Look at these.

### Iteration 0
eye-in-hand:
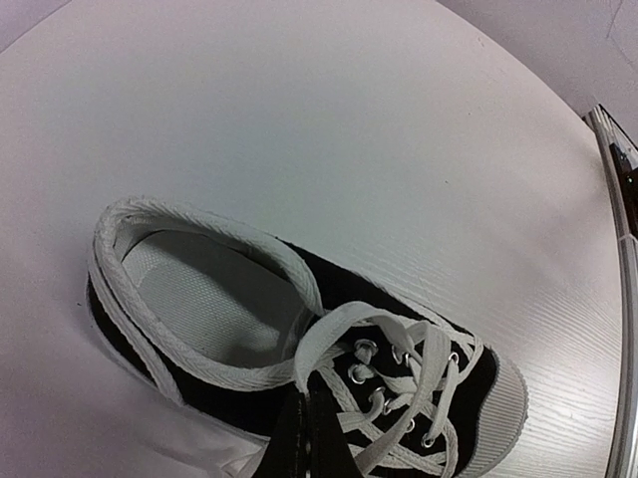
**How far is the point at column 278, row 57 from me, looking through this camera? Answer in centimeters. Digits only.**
25.5

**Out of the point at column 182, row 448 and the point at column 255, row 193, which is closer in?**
point at column 182, row 448


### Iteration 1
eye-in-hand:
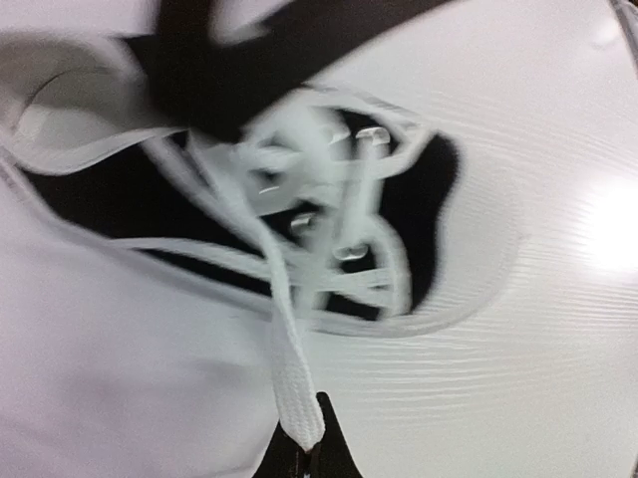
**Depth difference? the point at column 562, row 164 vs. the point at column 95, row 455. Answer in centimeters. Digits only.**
5.8

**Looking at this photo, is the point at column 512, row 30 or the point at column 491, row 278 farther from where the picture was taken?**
point at column 512, row 30


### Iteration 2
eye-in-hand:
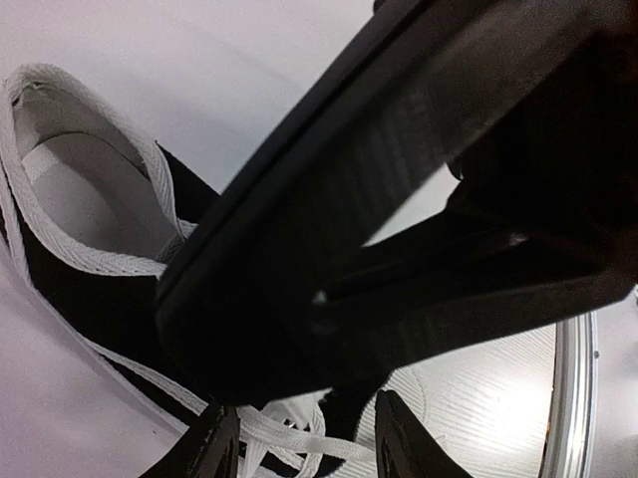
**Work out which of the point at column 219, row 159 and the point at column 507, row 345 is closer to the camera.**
point at column 219, row 159


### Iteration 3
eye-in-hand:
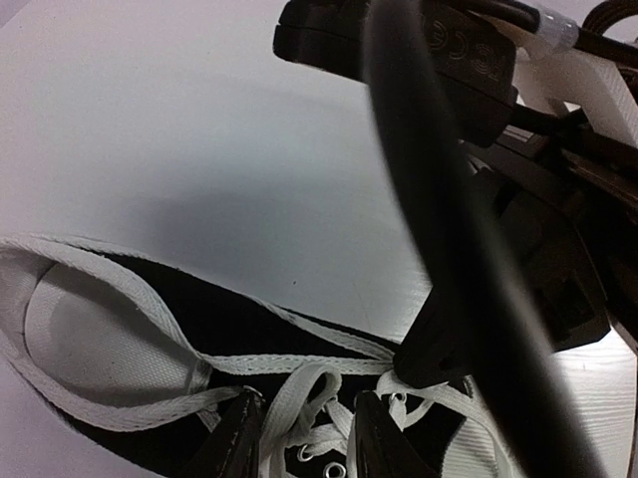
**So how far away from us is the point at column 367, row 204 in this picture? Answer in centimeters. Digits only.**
20.4

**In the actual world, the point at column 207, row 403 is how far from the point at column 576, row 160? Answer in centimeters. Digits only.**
13.2

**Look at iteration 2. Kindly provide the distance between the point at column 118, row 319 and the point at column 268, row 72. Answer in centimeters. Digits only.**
22.0


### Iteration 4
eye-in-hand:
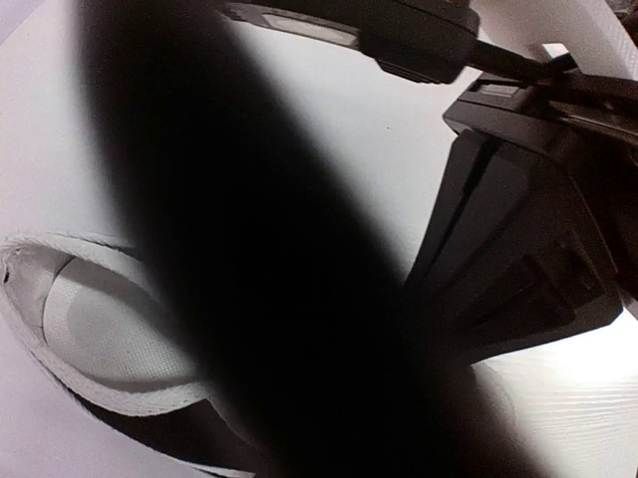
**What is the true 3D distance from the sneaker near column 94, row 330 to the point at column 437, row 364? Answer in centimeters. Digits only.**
13.5


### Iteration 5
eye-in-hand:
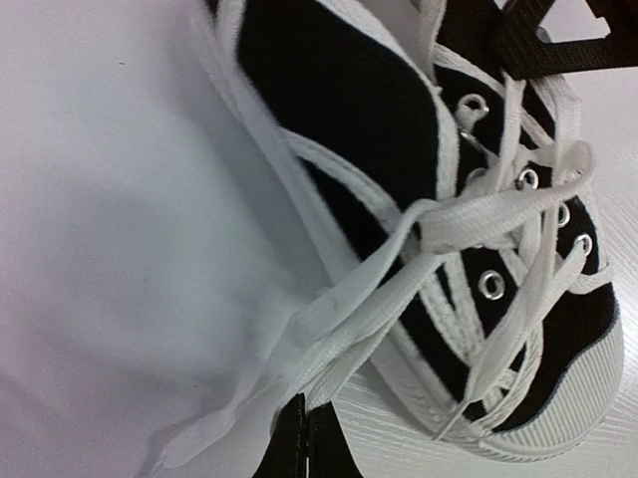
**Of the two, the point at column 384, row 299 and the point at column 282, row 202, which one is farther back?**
point at column 282, row 202

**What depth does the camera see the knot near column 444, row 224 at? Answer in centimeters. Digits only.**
8.4

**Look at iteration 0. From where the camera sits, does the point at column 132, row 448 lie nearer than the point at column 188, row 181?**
Yep.

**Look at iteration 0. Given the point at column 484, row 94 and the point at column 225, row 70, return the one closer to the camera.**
point at column 225, row 70

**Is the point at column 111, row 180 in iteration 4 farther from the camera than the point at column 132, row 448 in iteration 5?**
Yep.

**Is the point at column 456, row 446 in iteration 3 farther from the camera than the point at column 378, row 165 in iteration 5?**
Yep.

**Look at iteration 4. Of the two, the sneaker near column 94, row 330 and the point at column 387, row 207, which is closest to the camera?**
sneaker near column 94, row 330

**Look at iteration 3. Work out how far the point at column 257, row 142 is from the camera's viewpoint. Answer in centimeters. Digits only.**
20.5

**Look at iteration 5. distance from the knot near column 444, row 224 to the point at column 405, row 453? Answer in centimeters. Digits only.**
9.7

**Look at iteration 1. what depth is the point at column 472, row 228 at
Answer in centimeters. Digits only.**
16.9

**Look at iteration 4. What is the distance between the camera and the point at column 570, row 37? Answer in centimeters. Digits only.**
4.9

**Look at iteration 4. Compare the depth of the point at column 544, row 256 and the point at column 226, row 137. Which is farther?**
point at column 226, row 137

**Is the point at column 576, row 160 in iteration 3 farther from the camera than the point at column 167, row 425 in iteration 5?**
Nope.

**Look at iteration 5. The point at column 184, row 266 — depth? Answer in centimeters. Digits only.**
11.9

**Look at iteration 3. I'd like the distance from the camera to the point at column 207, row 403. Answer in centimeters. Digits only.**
9.6

